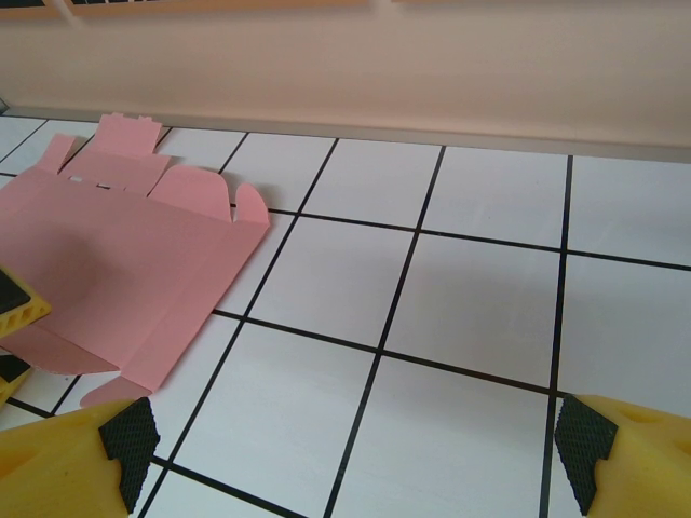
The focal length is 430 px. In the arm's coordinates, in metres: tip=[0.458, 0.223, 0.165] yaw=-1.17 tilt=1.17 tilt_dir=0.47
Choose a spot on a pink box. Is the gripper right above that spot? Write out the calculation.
Pink box: at (131, 271)
Where the gripper would land: below the picture
Error right in the picture ≈ -0.205 m
Error up in the picture ≈ 0.187 m
Picture right, in the arm's axes = (cos(yaw), sin(yaw)) = (cos(-1.17), sin(-1.17)) = (0.390, -0.921)
Picture up, in the arm's axes = (-sin(yaw), cos(yaw)) = (0.921, 0.390)
Move = error right · picture right + error up · picture up = -0.205 · (0.390, -0.921) + 0.187 · (0.921, 0.390) = (0.092, 0.262) m
Goal = tip + move = (0.458, 0.223) + (0.092, 0.262) = (0.550, 0.485) m
Distance to move = √(0.092² + 0.262²) = 0.278 m
Lined up (within 0.02 m)? 0.278 ≥ 0.02, so no
